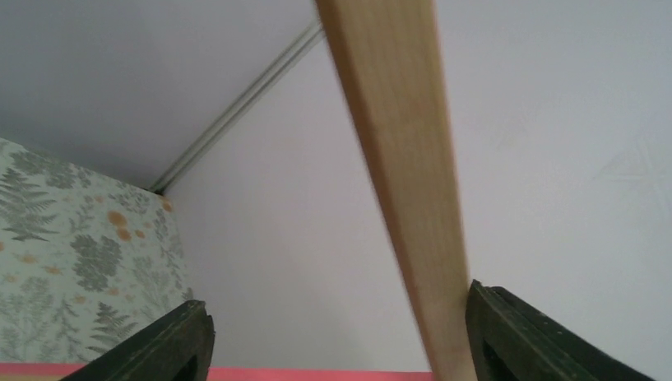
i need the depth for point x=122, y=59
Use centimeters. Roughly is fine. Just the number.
68
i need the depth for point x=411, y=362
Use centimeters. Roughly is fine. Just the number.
47
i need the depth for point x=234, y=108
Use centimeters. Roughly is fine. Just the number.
85
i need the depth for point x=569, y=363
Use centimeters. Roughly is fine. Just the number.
6
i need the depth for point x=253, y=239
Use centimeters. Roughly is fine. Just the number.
71
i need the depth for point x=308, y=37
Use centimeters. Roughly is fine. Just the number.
80
